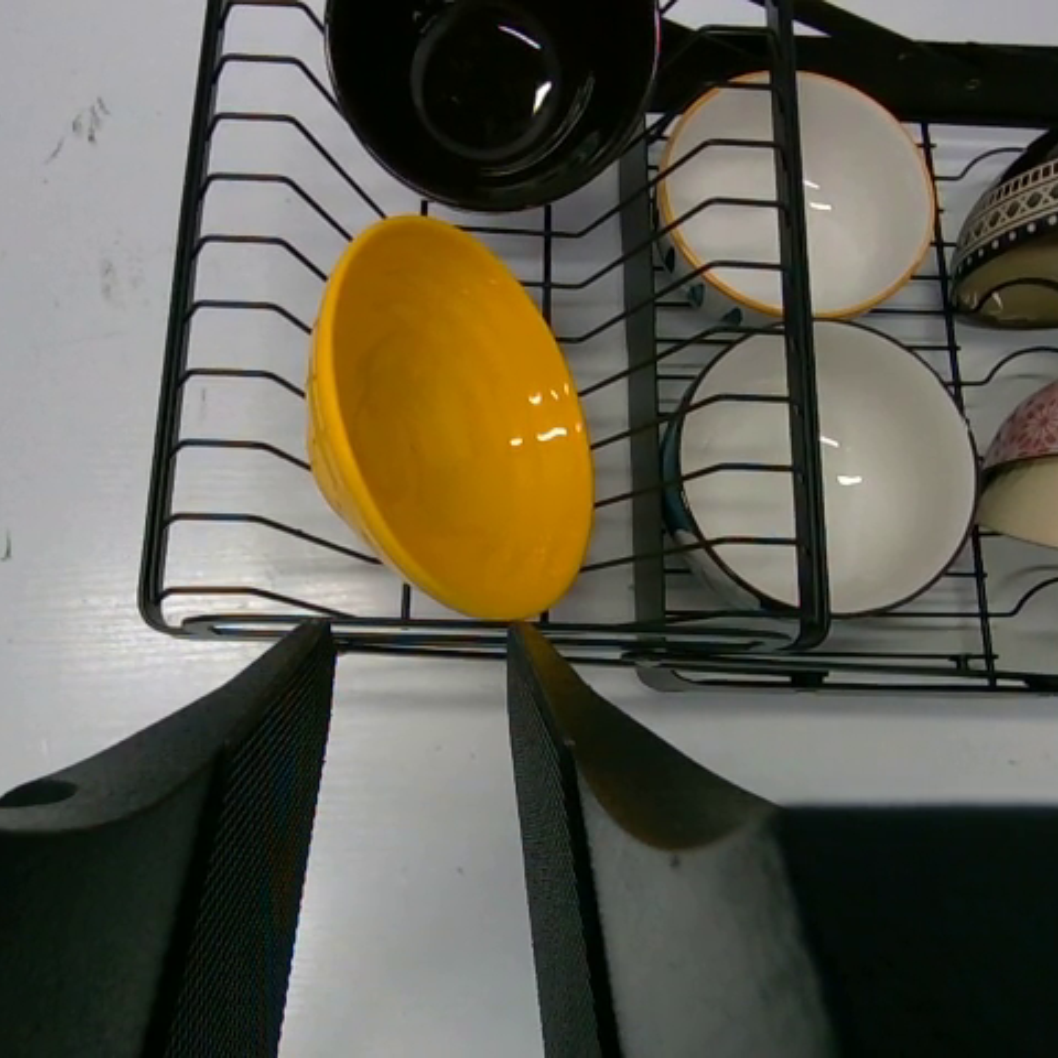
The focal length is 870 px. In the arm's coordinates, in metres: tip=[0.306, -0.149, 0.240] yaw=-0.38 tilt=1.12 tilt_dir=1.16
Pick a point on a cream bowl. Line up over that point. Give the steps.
Cream bowl: at (898, 441)
Where the gripper would land: (404, 699)
Offset right in the image ~ 0.183 m
Offset up in the image ~ 0.095 m
Image right, in the arm's axes = (cos(yaw), sin(yaw)) = (cos(-0.38), sin(-0.38)) = (0.929, -0.371)
Image up, in the arm's axes = (-sin(yaw), cos(yaw)) = (0.371, 0.929)
Move = offset right * image right + offset up * image up = 0.183 * (0.929, -0.371) + 0.095 * (0.371, 0.929) = (0.205, 0.020) m
Goal = tip + move = (0.306, -0.149) + (0.205, 0.020) = (0.511, -0.129) m
Distance to move = sqrt(0.205**2 + 0.020**2) = 0.206 m
Already lined up (within 0.02 m)? 0.206 >= 0.02, so no
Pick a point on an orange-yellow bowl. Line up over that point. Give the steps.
Orange-yellow bowl: at (446, 430)
Where the gripper would land: (404, 699)
Offset right in the image ~ 0.011 m
Offset up in the image ~ 0.081 m
Image right, in the arm's axes = (cos(yaw), sin(yaw)) = (cos(-0.38), sin(-0.38)) = (0.929, -0.371)
Image up, in the arm's axes = (-sin(yaw), cos(yaw)) = (0.371, 0.929)
Move = offset right * image right + offset up * image up = 0.011 * (0.929, -0.371) + 0.081 * (0.371, 0.929) = (0.040, 0.071) m
Goal = tip + move = (0.306, -0.149) + (0.040, 0.071) = (0.346, -0.078) m
Distance to move = sqrt(0.040**2 + 0.071**2) = 0.081 m
Already lined up (within 0.02 m)? 0.081 >= 0.02, so no
